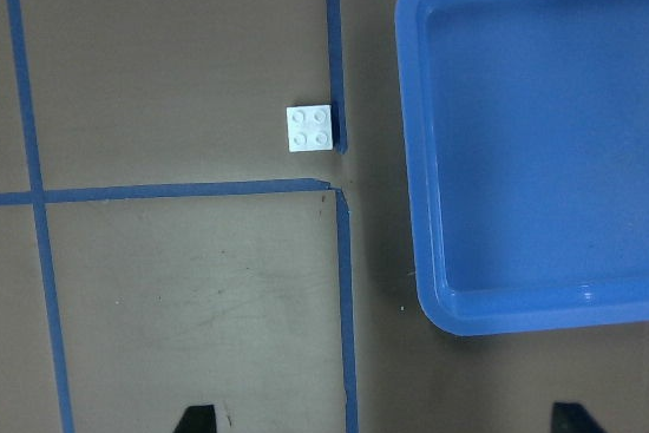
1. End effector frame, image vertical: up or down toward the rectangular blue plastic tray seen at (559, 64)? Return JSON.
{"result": "up"}
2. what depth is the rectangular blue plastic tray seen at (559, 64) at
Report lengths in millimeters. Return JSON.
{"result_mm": 403}
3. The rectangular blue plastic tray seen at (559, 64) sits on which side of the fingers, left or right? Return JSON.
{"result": "right"}
